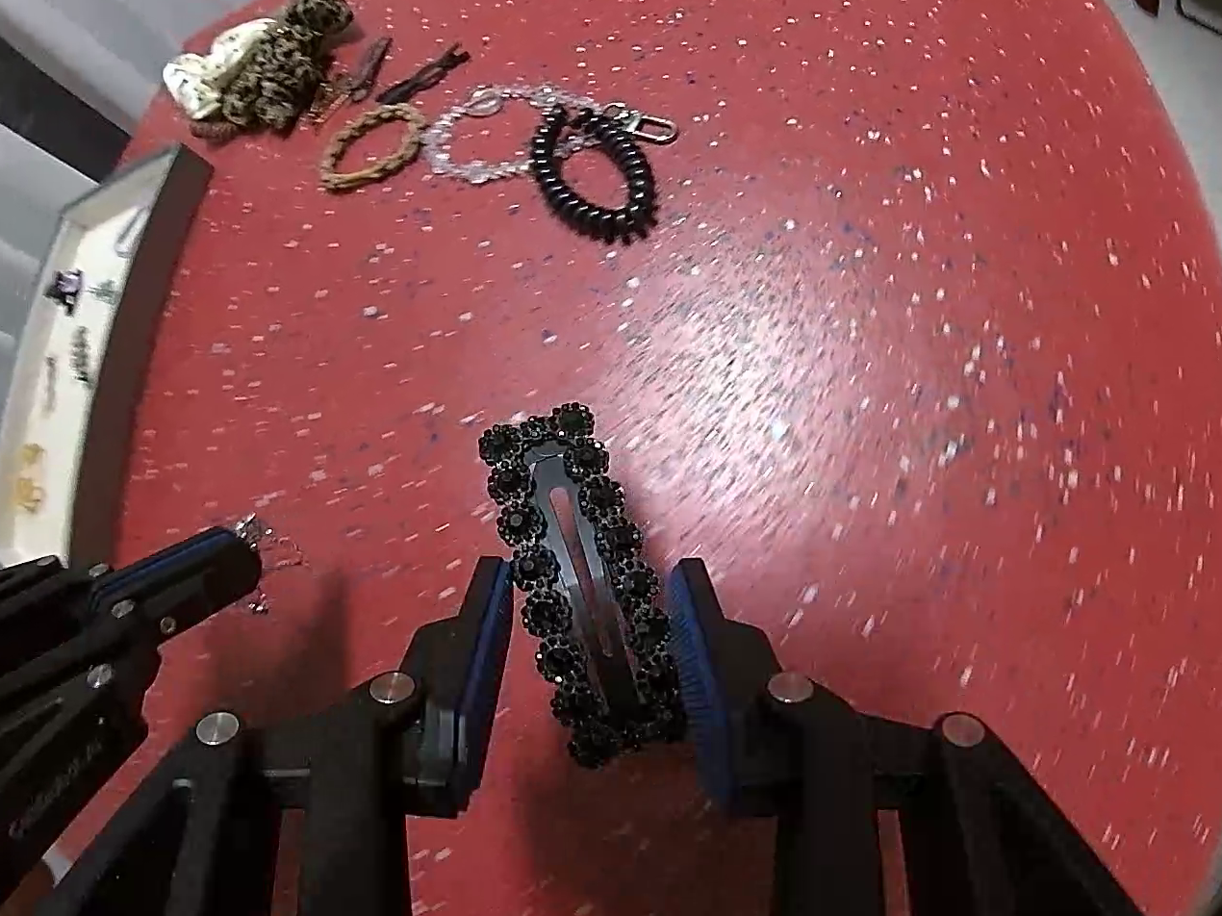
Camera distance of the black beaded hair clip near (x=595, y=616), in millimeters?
118 mm.

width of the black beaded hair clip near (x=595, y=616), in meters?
0.027 m.

